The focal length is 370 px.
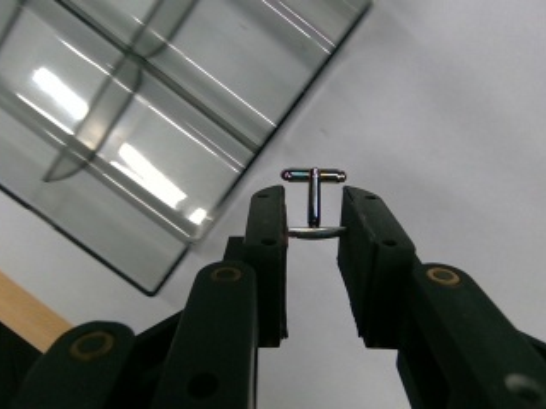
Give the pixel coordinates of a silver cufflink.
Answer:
(313, 195)

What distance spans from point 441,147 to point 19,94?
0.184 meters

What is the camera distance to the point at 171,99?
15.9 cm

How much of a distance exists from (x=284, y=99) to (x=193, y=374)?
0.421 ft

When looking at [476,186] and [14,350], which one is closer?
[476,186]

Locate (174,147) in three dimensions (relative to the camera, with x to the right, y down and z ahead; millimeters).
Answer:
(-43, -25, 162)

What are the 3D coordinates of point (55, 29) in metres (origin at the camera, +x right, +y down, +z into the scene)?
(-0.091, -0.073, 0.156)

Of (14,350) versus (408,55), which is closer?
(408,55)

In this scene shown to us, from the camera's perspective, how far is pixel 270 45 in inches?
6.06

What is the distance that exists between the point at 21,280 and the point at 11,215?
0.105 ft

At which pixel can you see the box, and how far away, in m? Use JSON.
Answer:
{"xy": [132, 111], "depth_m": 0.160}

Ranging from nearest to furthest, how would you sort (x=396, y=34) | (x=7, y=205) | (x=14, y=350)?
1. (x=396, y=34)
2. (x=7, y=205)
3. (x=14, y=350)

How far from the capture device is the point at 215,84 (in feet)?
0.515

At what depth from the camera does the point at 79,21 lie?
6.11 inches

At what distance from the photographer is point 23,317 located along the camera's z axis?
20.3cm

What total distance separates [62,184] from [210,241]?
7.1cm

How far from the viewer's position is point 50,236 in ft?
0.569

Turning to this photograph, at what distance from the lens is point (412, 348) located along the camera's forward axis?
0.242ft

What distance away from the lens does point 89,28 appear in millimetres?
155
